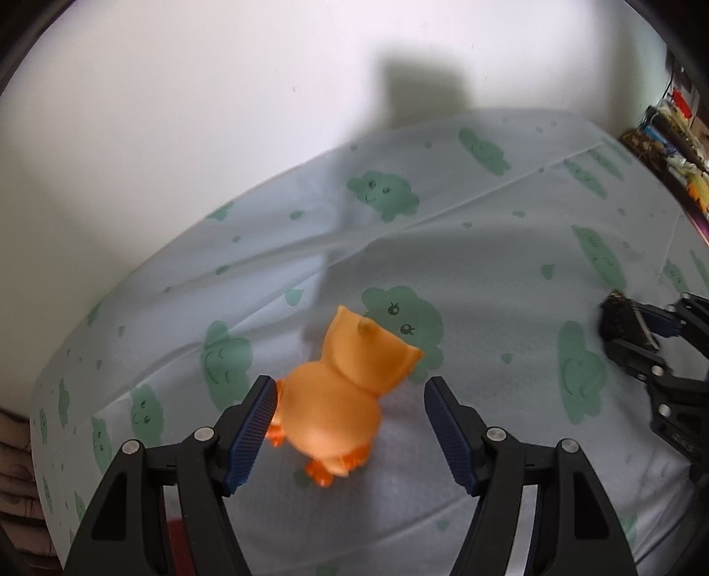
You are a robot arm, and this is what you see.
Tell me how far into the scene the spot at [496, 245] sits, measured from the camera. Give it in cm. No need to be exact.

16 centimeters

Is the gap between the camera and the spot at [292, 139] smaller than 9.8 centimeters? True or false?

False

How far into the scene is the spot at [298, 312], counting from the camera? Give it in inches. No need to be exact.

7 inches

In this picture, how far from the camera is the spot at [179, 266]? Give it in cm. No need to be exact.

21 centimeters

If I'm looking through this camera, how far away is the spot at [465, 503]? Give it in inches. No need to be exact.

4 inches

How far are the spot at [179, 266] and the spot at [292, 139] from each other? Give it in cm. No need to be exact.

15 centimeters

